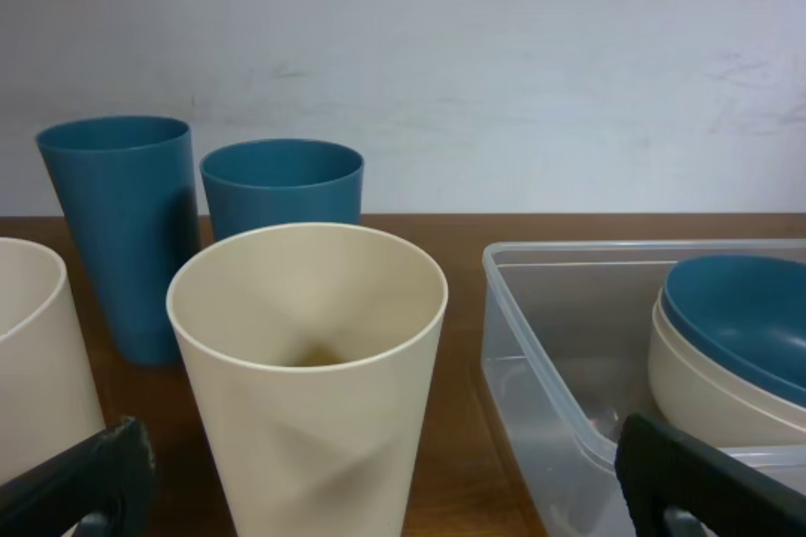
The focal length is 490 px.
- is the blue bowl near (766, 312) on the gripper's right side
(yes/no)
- Yes
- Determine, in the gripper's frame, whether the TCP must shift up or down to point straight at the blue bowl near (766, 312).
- Move the gripper down.
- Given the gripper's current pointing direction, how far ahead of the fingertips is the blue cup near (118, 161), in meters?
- Approximately 0.207 m.
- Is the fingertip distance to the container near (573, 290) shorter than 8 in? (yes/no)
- No
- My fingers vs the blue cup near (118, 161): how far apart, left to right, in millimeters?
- I'd say 158 mm to the left.
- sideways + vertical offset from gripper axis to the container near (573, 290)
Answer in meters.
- It's 0.135 m to the right and 0.099 m down.
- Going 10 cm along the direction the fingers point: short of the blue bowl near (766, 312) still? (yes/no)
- Yes
